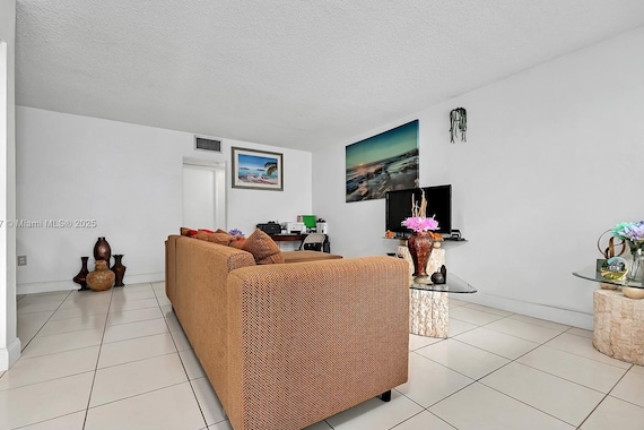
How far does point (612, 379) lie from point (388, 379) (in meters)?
1.41

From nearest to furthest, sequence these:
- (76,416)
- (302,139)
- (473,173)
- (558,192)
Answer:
(76,416) → (558,192) → (473,173) → (302,139)

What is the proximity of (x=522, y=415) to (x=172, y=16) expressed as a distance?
3.19 metres

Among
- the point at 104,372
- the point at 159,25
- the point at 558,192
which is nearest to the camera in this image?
the point at 104,372

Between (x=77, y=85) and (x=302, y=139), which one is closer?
(x=77, y=85)

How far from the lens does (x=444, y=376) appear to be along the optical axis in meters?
1.69

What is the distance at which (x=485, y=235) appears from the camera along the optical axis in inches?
126

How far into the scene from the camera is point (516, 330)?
2.45 m

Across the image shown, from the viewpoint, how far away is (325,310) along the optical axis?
1143 millimetres

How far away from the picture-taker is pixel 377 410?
1.36 m

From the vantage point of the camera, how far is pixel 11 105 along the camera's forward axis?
1860 mm

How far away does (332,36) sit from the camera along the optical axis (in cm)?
236

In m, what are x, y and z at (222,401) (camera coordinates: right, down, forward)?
(-0.45, 0.83, 1.24)

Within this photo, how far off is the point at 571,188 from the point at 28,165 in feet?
19.7

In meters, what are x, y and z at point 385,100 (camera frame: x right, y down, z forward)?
(0.77, -1.39, 3.58)

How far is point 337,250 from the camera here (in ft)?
17.8

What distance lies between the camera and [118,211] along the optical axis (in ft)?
13.4

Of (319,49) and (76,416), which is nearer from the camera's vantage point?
(76,416)

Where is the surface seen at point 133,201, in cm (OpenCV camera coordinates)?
(-280, -19, 419)

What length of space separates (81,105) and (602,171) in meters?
5.52

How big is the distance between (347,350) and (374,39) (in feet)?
7.69

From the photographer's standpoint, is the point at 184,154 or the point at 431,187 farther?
the point at 184,154

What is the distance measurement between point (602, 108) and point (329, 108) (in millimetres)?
2638
